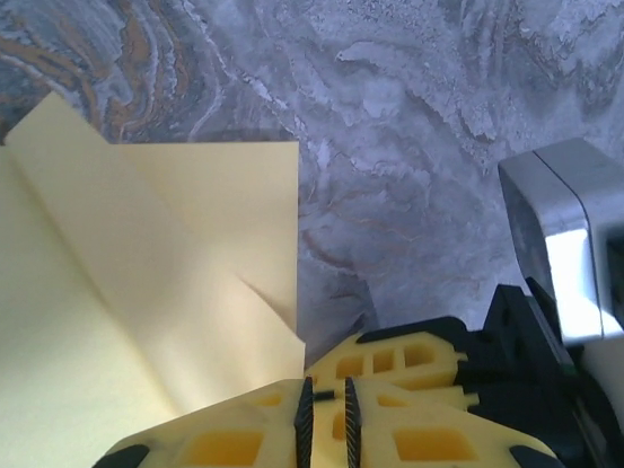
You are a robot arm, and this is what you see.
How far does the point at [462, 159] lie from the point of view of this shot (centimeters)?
21.2 cm.
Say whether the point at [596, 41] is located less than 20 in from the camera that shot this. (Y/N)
Y.
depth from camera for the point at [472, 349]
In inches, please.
5.6 in.
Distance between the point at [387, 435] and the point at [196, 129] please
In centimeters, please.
8.9 cm.
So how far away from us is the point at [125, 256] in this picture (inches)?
4.4 in.
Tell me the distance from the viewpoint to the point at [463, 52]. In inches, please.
7.8 in.
